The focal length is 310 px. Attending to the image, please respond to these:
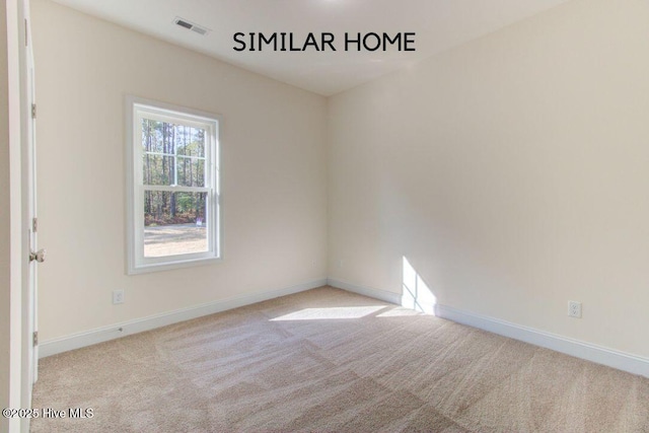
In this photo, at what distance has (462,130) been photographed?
3143mm

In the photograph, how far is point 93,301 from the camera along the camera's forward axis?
269cm

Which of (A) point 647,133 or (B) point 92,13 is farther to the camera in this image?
(B) point 92,13

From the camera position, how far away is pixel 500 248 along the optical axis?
291 centimetres

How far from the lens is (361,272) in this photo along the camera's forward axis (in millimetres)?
4215

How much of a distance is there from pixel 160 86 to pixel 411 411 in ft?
11.2

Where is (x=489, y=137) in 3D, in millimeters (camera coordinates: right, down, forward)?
(1564, -751, 2953)

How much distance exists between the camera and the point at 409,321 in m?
3.24

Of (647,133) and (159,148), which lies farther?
(159,148)

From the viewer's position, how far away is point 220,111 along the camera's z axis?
3447 millimetres

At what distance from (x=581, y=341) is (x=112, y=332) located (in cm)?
394

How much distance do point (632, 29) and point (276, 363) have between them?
3.56 meters

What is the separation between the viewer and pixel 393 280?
381cm

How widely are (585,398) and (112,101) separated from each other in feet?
13.8

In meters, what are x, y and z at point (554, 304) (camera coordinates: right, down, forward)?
(1.93, 0.74, 2.61)

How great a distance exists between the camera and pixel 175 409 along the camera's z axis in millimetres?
1858

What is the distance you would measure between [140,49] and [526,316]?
427 cm

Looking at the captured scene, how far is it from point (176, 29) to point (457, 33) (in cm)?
260

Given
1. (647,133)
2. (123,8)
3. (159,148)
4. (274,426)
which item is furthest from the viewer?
(159,148)

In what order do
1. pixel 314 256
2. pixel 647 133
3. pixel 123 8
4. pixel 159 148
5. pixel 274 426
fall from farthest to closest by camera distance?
pixel 314 256 → pixel 159 148 → pixel 123 8 → pixel 647 133 → pixel 274 426

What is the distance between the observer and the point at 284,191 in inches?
162

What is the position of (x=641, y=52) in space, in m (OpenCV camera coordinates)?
(2.22, -1.15, 2.18)

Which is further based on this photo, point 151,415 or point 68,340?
point 68,340
